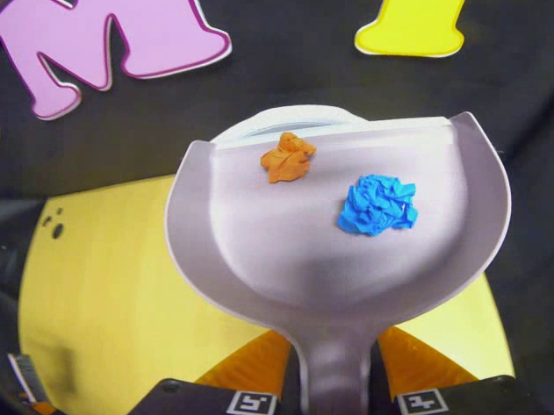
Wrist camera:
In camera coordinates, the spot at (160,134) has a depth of 41 centimetres.
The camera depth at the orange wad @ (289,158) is 19 centimetres.
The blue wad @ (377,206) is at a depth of 16 centimetres.
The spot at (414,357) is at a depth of 9 centimetres.
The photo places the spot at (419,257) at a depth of 15 centimetres.
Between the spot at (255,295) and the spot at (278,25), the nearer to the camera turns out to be the spot at (255,295).
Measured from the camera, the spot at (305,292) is 16 centimetres away.
